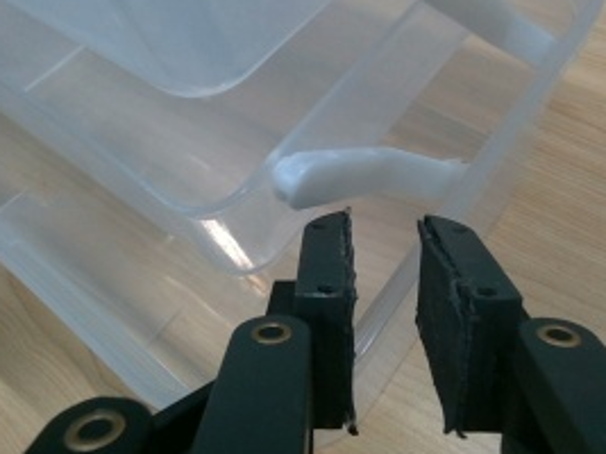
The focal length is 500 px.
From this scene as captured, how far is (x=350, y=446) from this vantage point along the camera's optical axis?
186 millimetres

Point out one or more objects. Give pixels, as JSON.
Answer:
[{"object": "base wall", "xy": [407, 282]}]

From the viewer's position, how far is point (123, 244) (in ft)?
0.825

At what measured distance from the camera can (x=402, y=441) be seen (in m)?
0.184

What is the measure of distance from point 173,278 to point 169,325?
2.4 centimetres

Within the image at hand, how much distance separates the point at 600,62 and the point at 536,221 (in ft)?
0.382

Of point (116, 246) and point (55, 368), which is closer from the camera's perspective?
point (55, 368)

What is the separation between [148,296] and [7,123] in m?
0.164

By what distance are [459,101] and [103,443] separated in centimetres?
25.6

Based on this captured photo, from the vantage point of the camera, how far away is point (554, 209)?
0.729 feet

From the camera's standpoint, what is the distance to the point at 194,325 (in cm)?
22.4

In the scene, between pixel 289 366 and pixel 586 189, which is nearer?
pixel 289 366

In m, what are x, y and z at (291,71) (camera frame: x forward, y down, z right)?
(0.300, -0.094, -0.006)

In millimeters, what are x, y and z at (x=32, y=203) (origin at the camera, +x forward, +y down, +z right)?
(274, -13, -143)

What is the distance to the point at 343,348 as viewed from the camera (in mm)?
79

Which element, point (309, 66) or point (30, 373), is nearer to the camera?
point (30, 373)

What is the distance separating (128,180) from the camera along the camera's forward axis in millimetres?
266

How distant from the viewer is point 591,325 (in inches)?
7.57
